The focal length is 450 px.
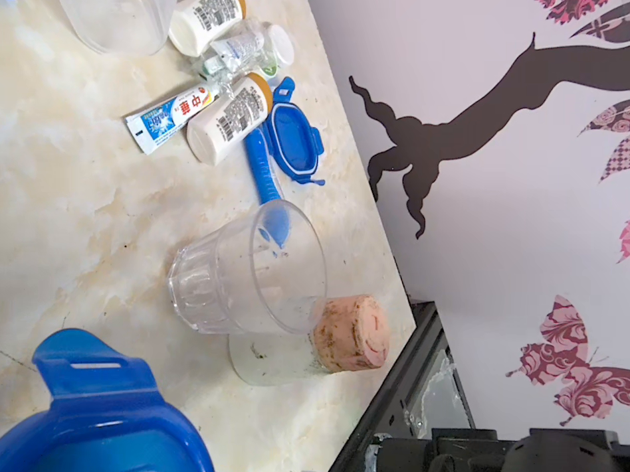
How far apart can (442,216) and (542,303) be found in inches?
6.96

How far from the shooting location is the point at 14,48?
0.25m

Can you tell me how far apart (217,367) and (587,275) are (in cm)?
54.4

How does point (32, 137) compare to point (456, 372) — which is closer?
point (32, 137)

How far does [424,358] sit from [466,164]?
0.27 metres

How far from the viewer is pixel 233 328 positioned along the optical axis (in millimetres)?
297

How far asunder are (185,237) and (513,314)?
0.56 metres

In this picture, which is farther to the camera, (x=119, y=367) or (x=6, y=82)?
(x=6, y=82)

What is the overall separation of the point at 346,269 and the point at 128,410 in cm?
45.4

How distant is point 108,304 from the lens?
270mm

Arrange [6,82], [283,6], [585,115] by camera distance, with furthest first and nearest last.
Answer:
[585,115] > [283,6] > [6,82]

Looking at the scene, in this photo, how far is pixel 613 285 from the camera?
0.66 metres

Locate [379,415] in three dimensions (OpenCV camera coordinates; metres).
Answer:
(0.067, 0.192, 0.522)

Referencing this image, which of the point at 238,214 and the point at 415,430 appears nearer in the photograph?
the point at 238,214

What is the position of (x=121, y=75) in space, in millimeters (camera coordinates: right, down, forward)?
(-149, -115, 322)

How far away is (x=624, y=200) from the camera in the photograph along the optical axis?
2.067ft

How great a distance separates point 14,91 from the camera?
0.24 metres

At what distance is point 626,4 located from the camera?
1.897 ft

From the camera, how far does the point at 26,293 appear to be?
0.23m

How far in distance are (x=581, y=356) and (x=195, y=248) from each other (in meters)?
0.61

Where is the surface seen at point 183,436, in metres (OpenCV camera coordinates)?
(-0.039, 0.054, 0.122)

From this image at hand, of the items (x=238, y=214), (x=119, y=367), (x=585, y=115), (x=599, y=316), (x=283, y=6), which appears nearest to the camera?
(x=119, y=367)

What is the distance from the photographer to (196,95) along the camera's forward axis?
1.201ft
